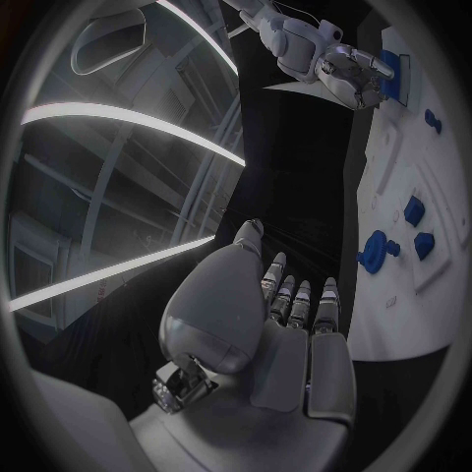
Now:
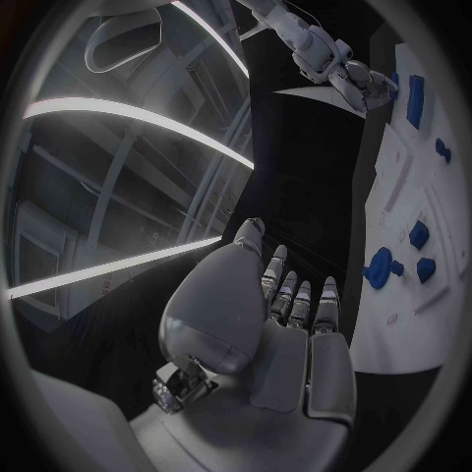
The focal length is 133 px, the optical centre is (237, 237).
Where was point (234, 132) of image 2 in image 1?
[225, 130]
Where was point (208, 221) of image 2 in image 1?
[202, 221]
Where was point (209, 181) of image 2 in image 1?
[201, 180]
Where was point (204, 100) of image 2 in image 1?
[193, 100]
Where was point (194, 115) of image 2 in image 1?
[184, 115]
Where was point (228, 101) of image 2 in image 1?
[218, 100]
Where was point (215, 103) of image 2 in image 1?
[205, 102]
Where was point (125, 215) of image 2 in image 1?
[117, 220]
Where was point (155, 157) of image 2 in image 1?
[146, 159]
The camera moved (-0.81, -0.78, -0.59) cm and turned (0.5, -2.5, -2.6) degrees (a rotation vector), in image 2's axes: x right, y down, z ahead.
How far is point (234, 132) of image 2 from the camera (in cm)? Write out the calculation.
In image 1: (225, 130)
Lens distortion: too large to triangulate
Estimated depth: about 263.8 cm
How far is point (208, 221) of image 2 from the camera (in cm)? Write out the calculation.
In image 1: (202, 221)
Lens distortion: small
Without the rotation = (202, 221) rotated by (-0.5, 2.5, 2.6) degrees = (209, 221)
Disparity in x = 209 - 208 = 1 px, too small to triangulate
Estimated depth: about 272.9 cm
